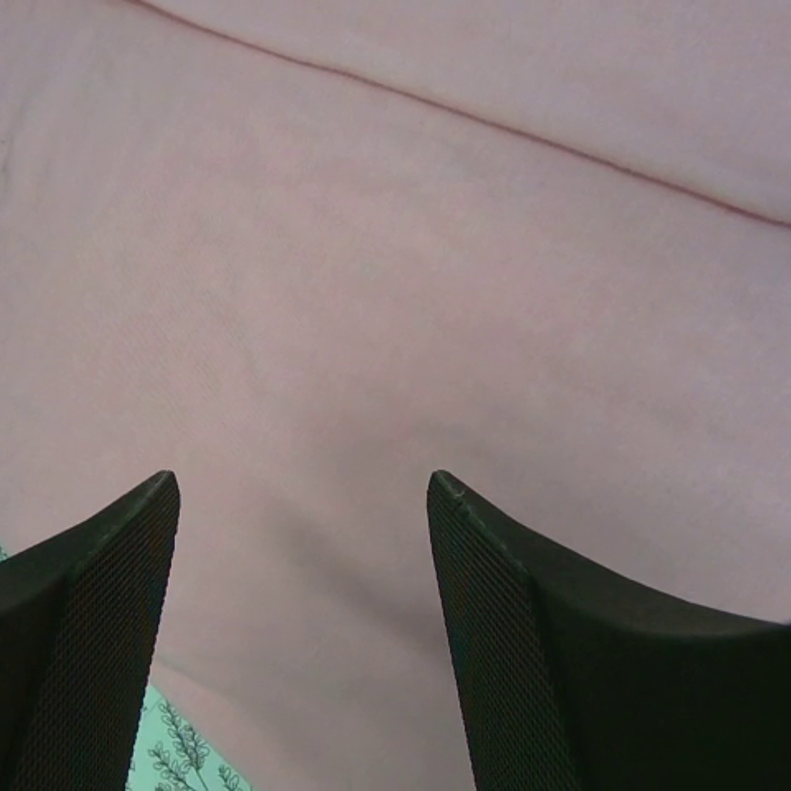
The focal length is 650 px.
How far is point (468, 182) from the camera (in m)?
0.199
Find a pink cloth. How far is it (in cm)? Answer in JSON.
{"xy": [111, 243], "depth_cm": 25.8}
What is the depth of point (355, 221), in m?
0.214
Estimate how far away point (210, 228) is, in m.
0.238
